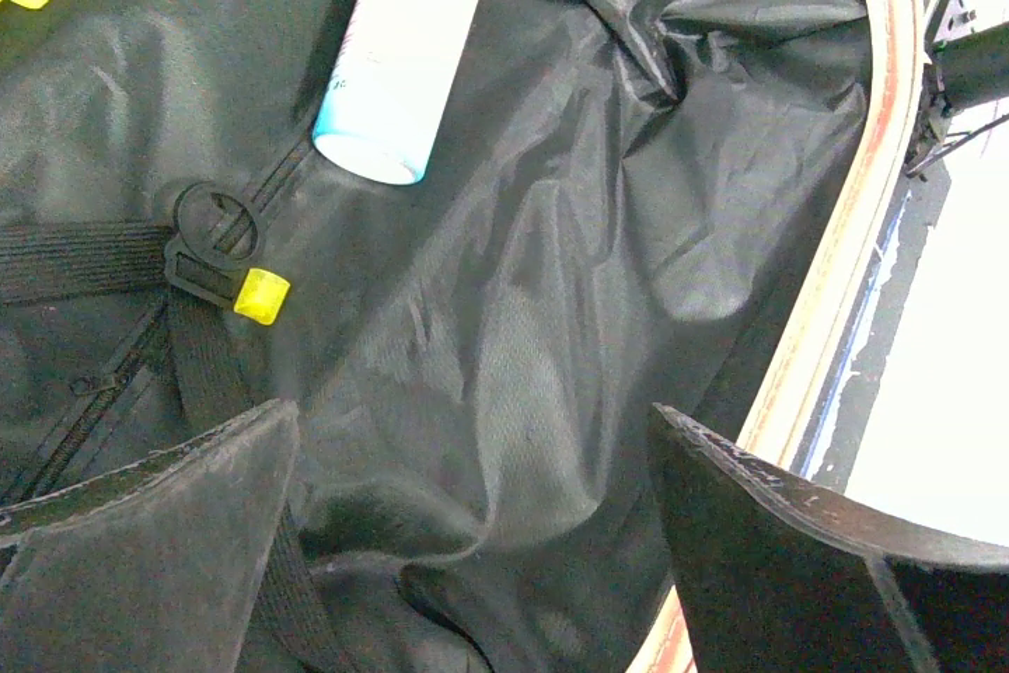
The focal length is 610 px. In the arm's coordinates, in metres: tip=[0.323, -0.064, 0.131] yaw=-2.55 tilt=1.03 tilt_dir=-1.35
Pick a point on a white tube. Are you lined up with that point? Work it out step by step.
White tube: pixel (407, 34)
Spot straight below the gripper: (347, 392)
Error right in the picture ≈ 0.012 m
Error up in the picture ≈ 0.135 m
Picture right, in the arm's axes = (cos(yaw), sin(yaw)) = (cos(-2.55), sin(-2.55)) = (-0.830, -0.558)
Picture up, in the arm's axes = (-sin(yaw), cos(yaw)) = (0.558, -0.830)
Move = error right × picture right + error up × picture up = 0.012 × (-0.830, -0.558) + 0.135 × (0.558, -0.830) = (0.065, -0.119) m
New position = tip + move = (0.323, -0.064) + (0.065, -0.119) = (0.388, -0.183) m
Length of the move = √(0.065² + (-0.119)²) = 0.136 m
Lined up (within 0.02 m)? 0.136 ≥ 0.02, so no
